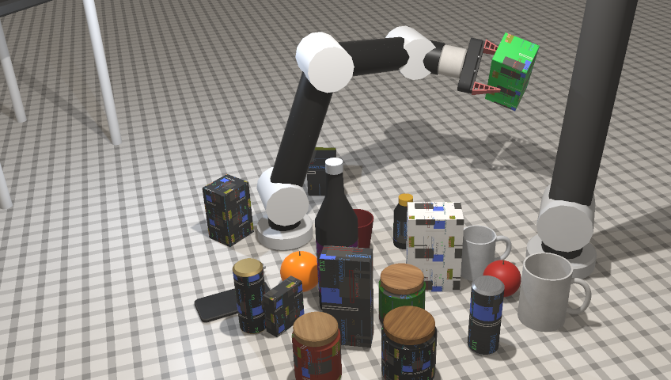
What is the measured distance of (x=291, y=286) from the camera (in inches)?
50.49

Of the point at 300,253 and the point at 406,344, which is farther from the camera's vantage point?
the point at 300,253

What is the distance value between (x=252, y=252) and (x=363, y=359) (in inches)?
15.80

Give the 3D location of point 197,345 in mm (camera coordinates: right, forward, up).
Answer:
(-244, 1278, -275)

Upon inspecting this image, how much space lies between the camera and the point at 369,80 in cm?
237.7

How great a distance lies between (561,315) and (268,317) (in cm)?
51.4

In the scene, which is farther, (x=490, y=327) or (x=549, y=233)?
(x=549, y=233)

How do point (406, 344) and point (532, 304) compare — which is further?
point (532, 304)

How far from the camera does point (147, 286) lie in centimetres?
143.4

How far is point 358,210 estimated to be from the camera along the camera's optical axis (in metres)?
1.493

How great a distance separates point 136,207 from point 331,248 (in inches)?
27.08

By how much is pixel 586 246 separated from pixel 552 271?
0.178 m

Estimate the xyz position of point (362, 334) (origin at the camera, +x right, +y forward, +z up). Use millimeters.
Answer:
(46, 1246, -249)

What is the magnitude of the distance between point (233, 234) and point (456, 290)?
48.5cm

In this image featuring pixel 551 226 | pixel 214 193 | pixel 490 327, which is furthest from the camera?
pixel 214 193

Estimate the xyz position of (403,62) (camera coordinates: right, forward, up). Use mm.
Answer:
(143, 1528, 268)

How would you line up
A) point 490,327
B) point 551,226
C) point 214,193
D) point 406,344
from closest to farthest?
point 406,344 → point 490,327 → point 551,226 → point 214,193

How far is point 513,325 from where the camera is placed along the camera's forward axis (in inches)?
50.99

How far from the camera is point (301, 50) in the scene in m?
1.408

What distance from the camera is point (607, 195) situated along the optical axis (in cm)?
168.2

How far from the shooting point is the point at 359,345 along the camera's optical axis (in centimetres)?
125.9

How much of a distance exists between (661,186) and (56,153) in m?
1.557

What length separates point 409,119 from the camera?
2.090 m
